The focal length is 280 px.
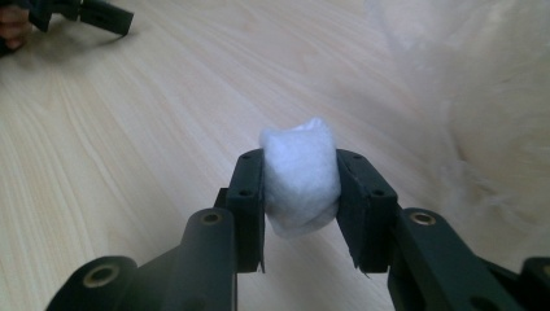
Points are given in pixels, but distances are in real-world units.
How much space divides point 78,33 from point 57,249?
235mm

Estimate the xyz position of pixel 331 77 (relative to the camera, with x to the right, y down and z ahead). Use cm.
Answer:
(4.2, -5.8, 20.8)

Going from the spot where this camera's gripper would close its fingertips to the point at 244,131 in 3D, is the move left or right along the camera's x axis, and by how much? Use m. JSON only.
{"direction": "left", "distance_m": 0.029}

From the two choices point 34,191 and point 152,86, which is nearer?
point 34,191

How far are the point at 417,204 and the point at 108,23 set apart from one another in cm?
28.9

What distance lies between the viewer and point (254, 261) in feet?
0.254

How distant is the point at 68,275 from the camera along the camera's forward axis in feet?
0.491

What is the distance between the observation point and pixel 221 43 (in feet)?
0.813

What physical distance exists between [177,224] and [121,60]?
0.177 meters

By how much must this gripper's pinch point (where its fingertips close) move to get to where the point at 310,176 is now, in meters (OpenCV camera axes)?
(0.003, 0.000, -0.022)

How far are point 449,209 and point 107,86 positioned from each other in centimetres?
26.2

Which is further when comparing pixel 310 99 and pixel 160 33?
pixel 160 33

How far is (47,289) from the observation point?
147mm

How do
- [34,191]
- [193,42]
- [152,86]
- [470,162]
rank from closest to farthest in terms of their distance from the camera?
[470,162] < [34,191] < [152,86] < [193,42]

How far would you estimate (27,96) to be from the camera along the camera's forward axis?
24.0 cm

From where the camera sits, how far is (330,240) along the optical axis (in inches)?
5.65

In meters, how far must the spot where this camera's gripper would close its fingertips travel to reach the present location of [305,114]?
0.086

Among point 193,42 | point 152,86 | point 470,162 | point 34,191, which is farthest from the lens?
point 193,42

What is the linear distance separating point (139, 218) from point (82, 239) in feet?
0.111

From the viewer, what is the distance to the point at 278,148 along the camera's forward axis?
0.097 metres

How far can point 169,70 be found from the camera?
0.775 ft

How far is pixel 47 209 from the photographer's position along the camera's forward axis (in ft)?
0.573

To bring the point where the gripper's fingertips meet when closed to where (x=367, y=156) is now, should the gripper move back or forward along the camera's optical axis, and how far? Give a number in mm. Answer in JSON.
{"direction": "forward", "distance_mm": 55}

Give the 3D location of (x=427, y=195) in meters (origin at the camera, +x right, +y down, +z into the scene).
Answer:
(0.082, 0.021, 0.150)

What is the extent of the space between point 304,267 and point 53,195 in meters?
0.165

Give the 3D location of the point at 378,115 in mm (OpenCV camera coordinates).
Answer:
(67, -25, 183)

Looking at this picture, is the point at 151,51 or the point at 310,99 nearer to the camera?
the point at 310,99
